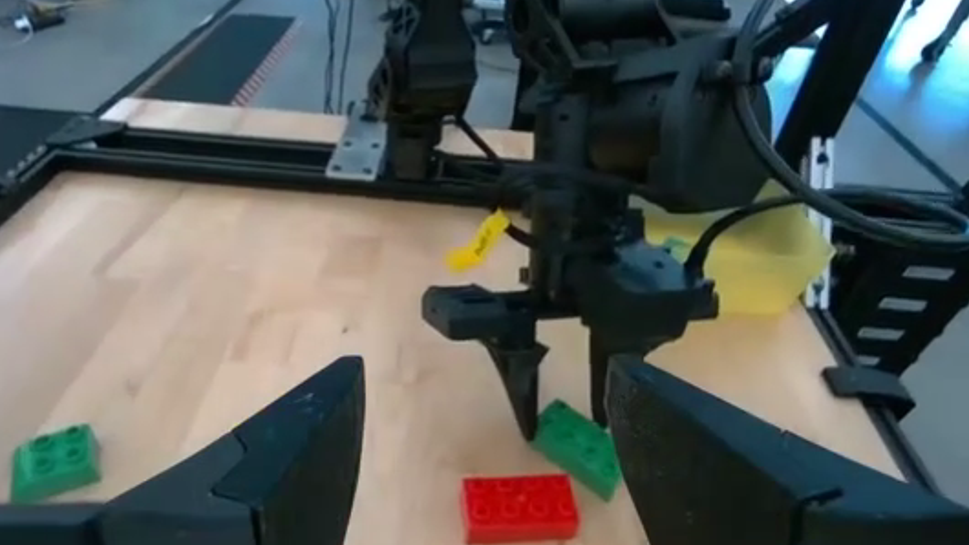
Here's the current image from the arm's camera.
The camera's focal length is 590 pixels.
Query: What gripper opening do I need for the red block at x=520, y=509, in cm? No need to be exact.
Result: 3 centimeters
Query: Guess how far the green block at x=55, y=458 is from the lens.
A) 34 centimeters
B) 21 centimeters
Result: A
